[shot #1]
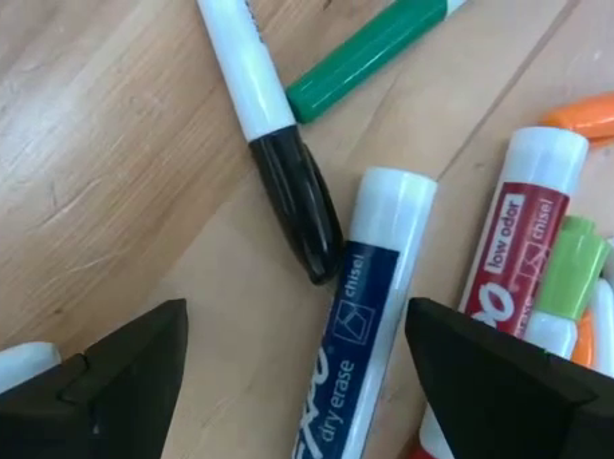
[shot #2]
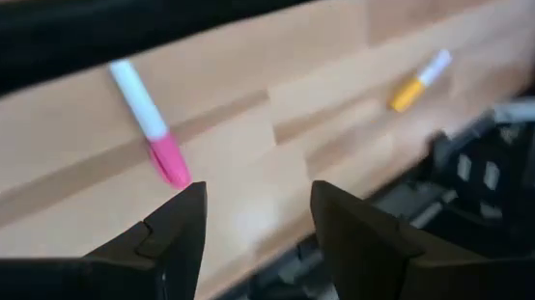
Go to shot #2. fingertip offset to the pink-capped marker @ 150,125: Left by 5 cm, then up by 1 cm, then forward by 6 cm.
